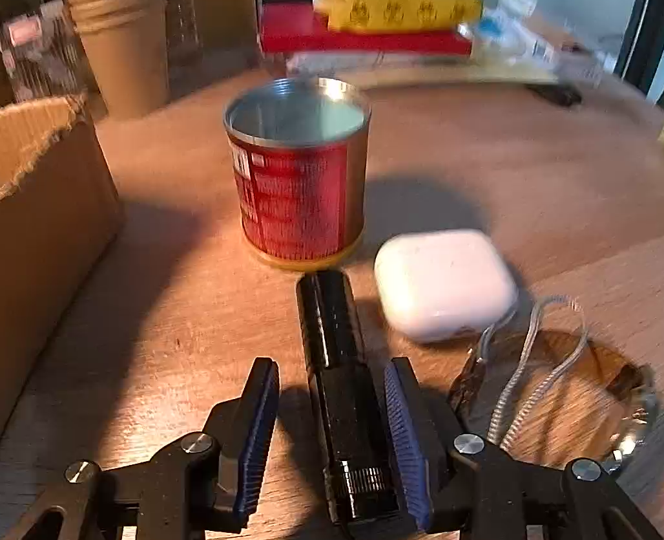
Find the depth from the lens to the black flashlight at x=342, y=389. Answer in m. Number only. 0.111
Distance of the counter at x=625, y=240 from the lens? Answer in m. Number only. 0.183
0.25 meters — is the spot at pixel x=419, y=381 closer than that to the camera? yes
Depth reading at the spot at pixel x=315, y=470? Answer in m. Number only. 0.115
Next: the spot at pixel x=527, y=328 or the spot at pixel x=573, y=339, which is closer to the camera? spot at pixel x=573, y=339
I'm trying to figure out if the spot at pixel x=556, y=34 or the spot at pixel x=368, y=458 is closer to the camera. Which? spot at pixel x=368, y=458
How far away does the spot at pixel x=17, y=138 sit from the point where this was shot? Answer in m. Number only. 0.153
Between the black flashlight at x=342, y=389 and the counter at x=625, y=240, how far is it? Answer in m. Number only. 0.187
